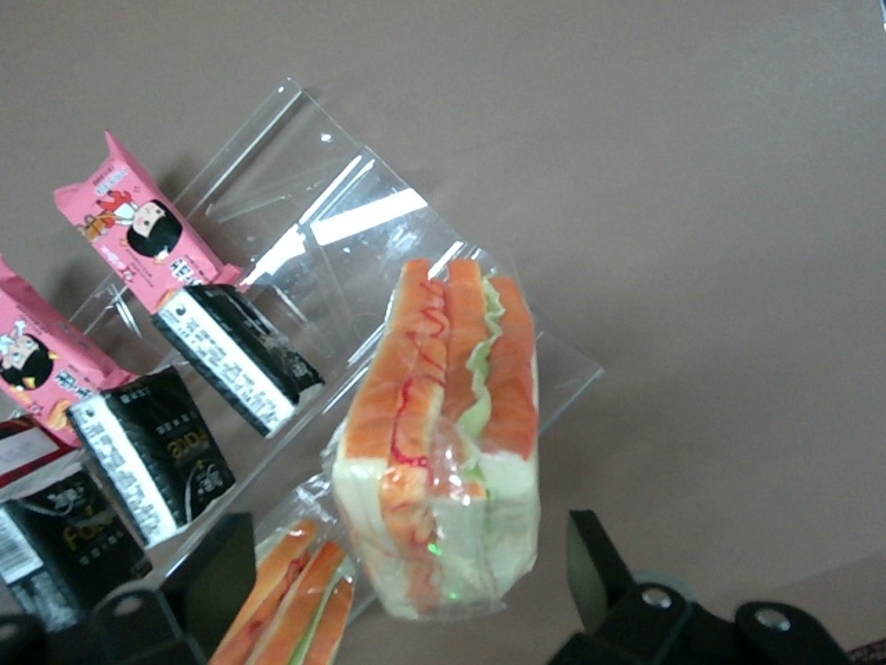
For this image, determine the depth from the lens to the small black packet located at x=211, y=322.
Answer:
233 millimeters
